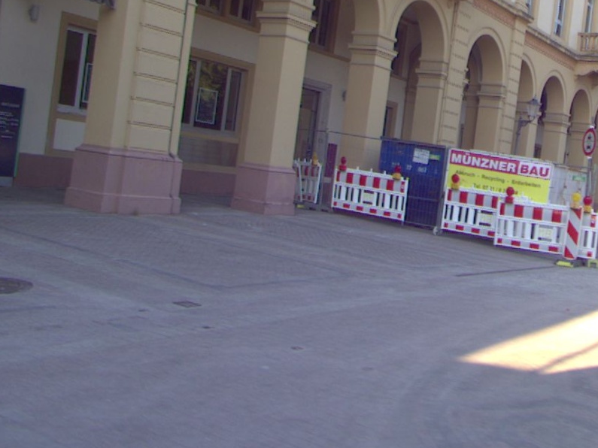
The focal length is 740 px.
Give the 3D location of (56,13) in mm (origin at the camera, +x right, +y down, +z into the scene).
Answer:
(-5012, -4317, 16890)

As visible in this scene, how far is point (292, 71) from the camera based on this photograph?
16408 millimetres

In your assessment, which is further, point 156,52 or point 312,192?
point 312,192

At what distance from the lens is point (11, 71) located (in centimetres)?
1645

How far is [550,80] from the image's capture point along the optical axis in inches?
1155

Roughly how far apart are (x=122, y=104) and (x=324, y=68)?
10.8 meters

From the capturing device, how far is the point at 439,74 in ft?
68.8

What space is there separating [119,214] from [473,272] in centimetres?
591

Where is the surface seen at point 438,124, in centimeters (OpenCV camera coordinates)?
(403, -277, 2111)

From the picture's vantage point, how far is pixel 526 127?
27329 millimetres

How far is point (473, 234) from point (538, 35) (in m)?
12.6

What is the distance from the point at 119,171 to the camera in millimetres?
13581

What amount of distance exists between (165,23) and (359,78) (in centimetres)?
638

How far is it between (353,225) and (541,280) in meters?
5.59

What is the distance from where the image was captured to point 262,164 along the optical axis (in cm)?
1646

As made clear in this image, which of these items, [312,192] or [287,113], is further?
[312,192]

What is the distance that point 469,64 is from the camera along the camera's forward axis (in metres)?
25.0

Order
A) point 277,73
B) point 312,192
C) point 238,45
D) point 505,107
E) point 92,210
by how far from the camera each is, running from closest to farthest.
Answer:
point 92,210
point 277,73
point 312,192
point 238,45
point 505,107

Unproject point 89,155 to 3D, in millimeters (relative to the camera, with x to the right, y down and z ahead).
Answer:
(-3507, -1170, 13775)

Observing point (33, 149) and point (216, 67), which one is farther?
point (216, 67)

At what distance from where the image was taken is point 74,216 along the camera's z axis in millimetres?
12165

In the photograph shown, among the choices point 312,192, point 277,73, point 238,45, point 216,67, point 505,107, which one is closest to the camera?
point 277,73

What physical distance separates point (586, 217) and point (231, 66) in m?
10.8
